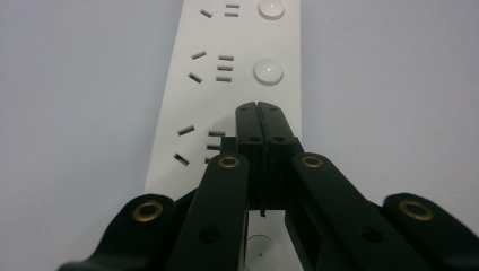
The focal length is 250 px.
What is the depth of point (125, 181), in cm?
13.8
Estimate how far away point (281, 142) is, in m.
0.080
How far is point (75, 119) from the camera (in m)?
0.151
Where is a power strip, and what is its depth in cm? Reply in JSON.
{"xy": [235, 66], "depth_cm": 13.1}
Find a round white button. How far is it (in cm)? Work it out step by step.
Position in the image: (268, 69)
Edges: (254, 72), (282, 72)
Size in pixels = 282 - 254 = 28 px
Physical size ≈ 1.5 cm
Distance from the camera = focal length × physical size / size in pixels = 250 × 1.5 / 28 = 13.4 cm
